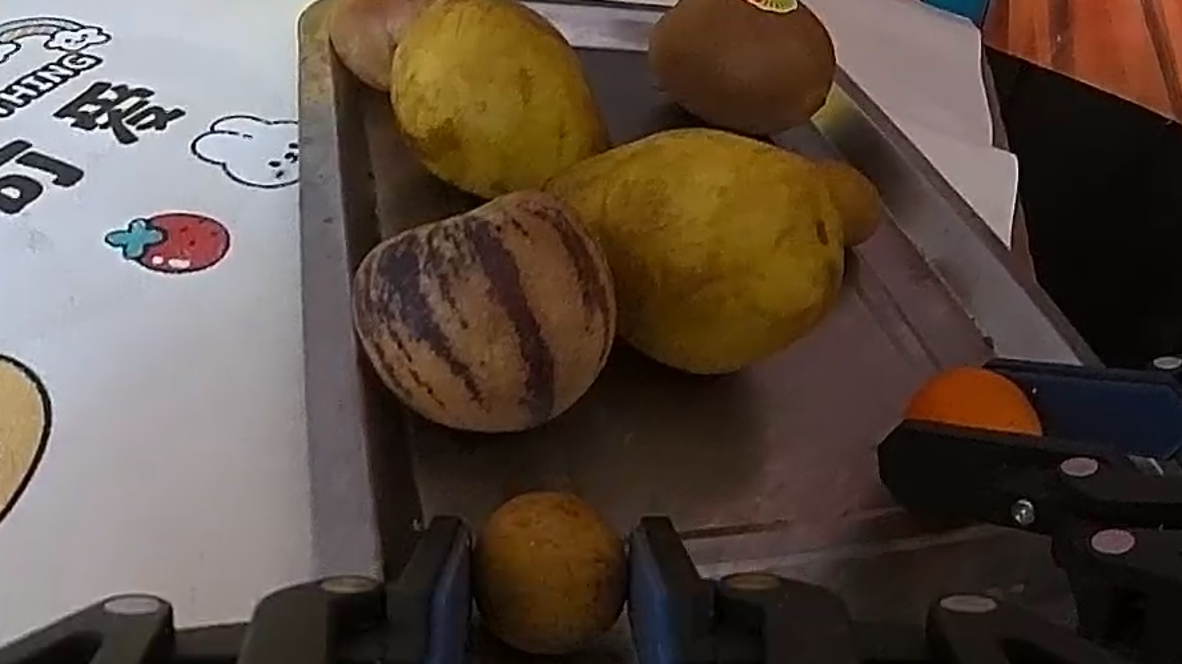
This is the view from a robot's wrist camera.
If the large yellow-green fruit located at <707, 246> and the small brownish-yellow fruit located at <550, 575> swapped places, would the large yellow-green fruit located at <707, 246> look bigger to the camera afterward?
=> yes
Suppose the image is mirrored top-to-bottom; is the striped melon then positioned lower in it than the small brownish-yellow fruit located at <550, 575>?
=> yes
Which side of the frame, right or left, would you cut away to lose the large yellow-green fruit located at <707, 246> while keeping the striped melon?
=> right
Rotate this picture by 180°. Which side is the large yellow-green fruit located at <707, 246> on relative to the striped melon, left or right?
=> left
Trimming the image upward from its lower edge, which of the small brownish-yellow fruit located at <550, 575> or the large yellow-green fruit located at <707, 246> is the first to be trimmed off?
=> the small brownish-yellow fruit
